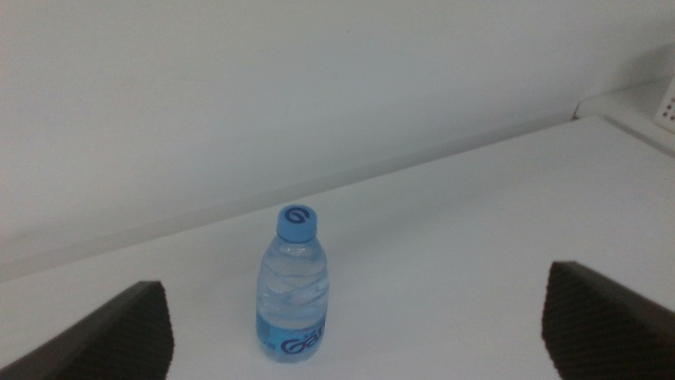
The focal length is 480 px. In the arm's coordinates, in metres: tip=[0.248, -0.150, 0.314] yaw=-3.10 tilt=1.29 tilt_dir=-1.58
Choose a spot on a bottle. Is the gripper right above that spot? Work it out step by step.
Bottle: at (292, 285)
Where the gripper would land: below the image
Gap right in the image ~ -0.014 m
Gap up in the image ~ 0.191 m
Image right, in the arm's axes = (cos(yaw), sin(yaw)) = (cos(-3.10), sin(-3.10)) = (-0.999, -0.042)
Image up, in the arm's axes = (-sin(yaw), cos(yaw)) = (0.042, -0.999)
Move = gap right * image right + gap up * image up = -0.014 * (-0.999, -0.042) + 0.191 * (0.042, -0.999) = (0.022, -0.190) m
Target = tip + move = (0.248, -0.150) + (0.022, -0.190) = (0.270, -0.340) m
Distance to move = sqrt(0.022**2 + (-0.190)**2) = 0.191 m
Lined up (within 0.02 m)? 0.191 >= 0.02, so no
